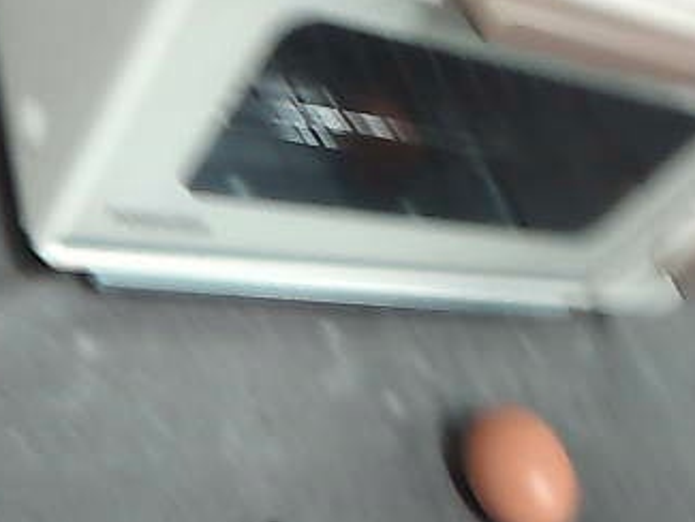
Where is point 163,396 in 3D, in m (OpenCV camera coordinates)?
(-0.074, 0.055, 0.385)

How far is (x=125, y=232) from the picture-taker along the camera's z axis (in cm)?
36.5

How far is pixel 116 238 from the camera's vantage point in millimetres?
368

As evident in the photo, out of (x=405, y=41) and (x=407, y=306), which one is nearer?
(x=405, y=41)

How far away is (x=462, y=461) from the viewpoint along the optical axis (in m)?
0.451

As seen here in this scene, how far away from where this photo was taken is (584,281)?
1.723 feet

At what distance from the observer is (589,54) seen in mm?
321

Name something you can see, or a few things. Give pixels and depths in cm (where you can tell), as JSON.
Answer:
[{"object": "oven", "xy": [415, 80]}, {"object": "egg", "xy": [520, 473], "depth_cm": 41.9}]

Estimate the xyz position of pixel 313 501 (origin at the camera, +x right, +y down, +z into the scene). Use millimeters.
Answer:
(-14, 98, 392)

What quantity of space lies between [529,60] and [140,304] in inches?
7.24

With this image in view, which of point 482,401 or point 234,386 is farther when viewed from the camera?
point 482,401

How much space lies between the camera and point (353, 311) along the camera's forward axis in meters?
0.478

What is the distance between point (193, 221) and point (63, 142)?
61mm

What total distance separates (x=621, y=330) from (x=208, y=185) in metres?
0.322

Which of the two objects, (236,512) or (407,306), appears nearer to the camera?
(236,512)

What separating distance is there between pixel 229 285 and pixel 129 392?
65mm

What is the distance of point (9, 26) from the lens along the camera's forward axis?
0.402 m

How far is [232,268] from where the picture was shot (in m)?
0.404
